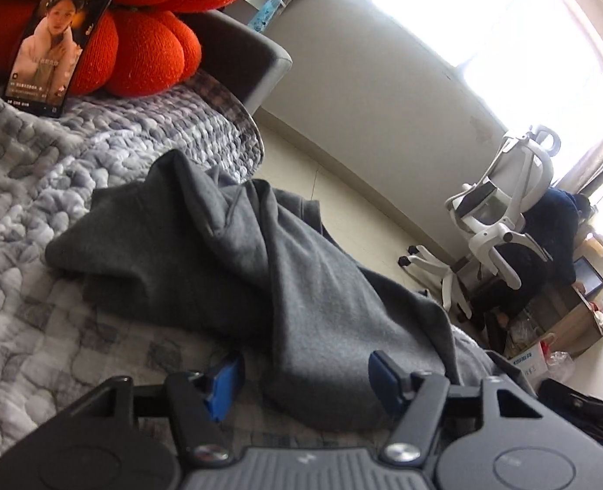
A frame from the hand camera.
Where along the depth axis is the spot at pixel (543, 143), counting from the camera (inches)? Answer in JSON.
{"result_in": 47.7}

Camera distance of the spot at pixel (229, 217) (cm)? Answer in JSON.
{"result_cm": 15.0}

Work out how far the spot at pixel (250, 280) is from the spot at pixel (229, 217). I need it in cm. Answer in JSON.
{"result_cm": 3.1}

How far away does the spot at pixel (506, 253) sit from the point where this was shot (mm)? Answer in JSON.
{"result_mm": 1461}

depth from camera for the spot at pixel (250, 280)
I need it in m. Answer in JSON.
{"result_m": 0.154}

